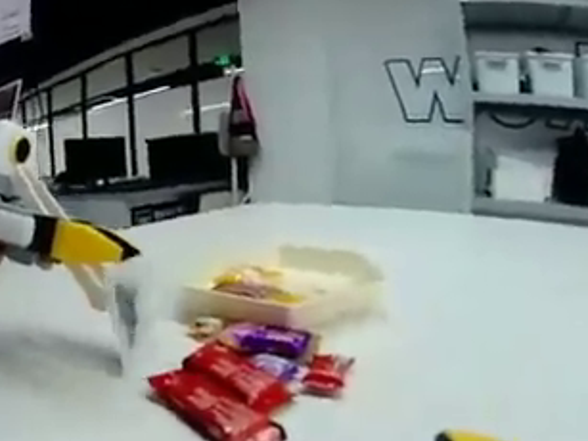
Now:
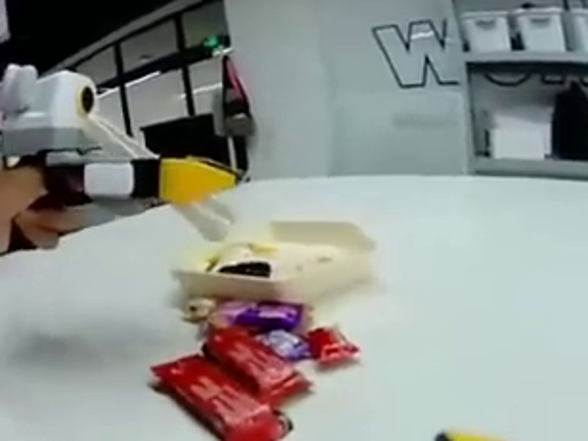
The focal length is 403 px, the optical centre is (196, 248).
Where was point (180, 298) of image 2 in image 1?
[187, 314]
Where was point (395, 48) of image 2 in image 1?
[405, 83]
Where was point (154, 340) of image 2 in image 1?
[154, 352]
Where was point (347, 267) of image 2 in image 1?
[351, 297]
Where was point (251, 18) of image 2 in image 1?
[264, 40]
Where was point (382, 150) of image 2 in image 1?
[383, 183]
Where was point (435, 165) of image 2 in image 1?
[436, 202]
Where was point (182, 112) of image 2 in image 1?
[188, 128]
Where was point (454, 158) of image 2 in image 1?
[455, 195]
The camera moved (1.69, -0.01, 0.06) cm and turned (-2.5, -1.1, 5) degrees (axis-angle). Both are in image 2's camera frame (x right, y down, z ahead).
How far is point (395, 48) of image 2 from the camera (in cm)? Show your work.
In image 1: (405, 83)
Lens distortion: too large to triangulate
Depth by eye ≈ 217.5 cm
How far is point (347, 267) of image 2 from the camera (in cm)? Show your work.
In image 1: (351, 297)
Lens distortion: too large to triangulate
Depth by eye ≈ 33.2 cm
